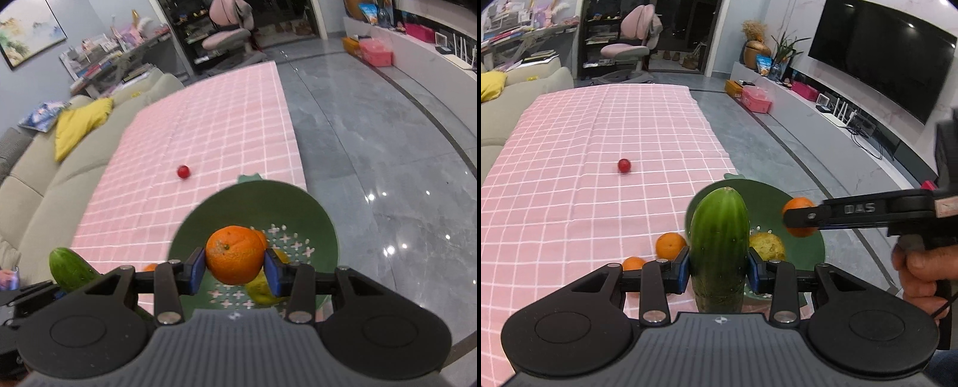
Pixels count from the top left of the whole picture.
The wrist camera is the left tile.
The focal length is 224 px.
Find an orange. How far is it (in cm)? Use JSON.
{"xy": [234, 254], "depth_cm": 12.5}
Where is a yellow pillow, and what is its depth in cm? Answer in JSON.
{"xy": [79, 125], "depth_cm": 108.9}
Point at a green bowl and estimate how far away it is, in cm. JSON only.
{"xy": [208, 220], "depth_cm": 30.2}
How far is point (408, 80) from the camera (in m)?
1.064
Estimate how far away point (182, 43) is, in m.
2.135
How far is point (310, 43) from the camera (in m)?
2.064
